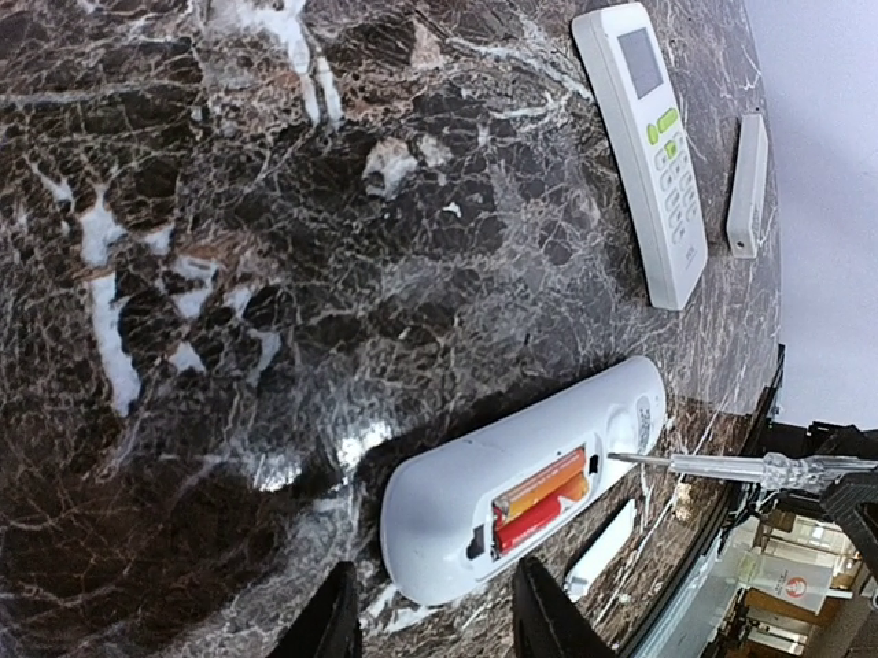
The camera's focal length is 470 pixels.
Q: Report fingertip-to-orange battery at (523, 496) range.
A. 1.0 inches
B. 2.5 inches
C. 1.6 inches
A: C
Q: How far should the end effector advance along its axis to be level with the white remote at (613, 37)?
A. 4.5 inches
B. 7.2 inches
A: A
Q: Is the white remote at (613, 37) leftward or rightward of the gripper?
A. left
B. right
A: B
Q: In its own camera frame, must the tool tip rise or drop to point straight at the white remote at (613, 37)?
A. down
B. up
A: B
